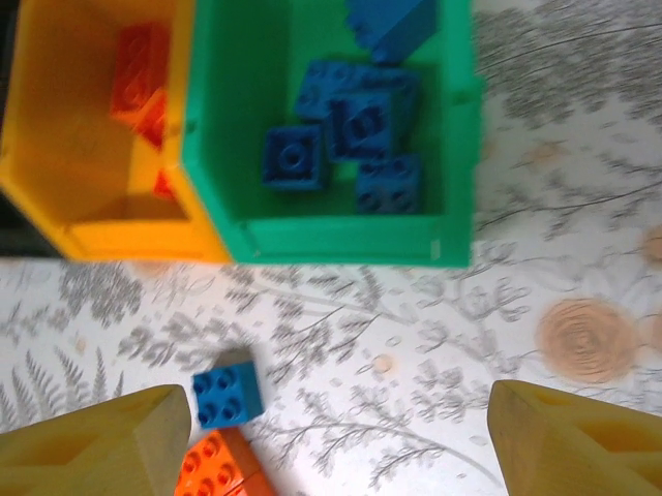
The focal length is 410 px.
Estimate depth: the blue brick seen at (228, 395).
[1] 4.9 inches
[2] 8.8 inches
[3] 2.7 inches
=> 2
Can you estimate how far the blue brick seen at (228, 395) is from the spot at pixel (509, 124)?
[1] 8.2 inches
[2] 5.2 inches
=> 1
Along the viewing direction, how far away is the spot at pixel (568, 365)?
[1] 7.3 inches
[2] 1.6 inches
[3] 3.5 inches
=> 1
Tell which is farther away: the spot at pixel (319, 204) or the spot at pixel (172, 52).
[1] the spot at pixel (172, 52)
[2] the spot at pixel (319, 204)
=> 2
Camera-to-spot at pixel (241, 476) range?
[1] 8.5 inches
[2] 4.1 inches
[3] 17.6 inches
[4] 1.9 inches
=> 1
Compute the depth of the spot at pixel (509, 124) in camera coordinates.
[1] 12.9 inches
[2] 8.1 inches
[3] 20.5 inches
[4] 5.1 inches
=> 2
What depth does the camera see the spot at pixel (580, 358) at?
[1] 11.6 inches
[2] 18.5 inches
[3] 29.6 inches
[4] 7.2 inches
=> 4
